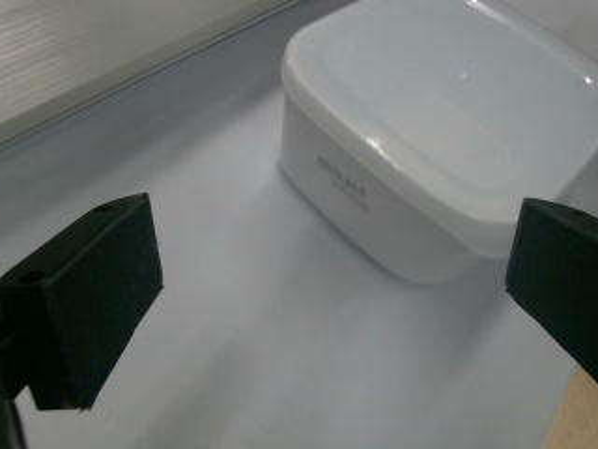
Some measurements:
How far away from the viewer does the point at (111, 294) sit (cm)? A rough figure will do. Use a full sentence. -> The distance between the lens and the point at (111, 294) is 8 centimetres.
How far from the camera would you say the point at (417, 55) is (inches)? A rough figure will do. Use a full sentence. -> The distance from the camera to the point at (417, 55) is 6 inches.
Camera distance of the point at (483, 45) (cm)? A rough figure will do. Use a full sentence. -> The camera sees the point at (483, 45) at a depth of 17 centimetres.
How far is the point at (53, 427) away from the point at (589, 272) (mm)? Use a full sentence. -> The direct distance between the point at (53, 427) and the point at (589, 272) works out to 160 millimetres.
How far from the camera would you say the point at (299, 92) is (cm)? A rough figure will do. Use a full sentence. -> The range from the camera to the point at (299, 92) is 14 centimetres.
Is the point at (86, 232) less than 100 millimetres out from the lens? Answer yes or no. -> yes
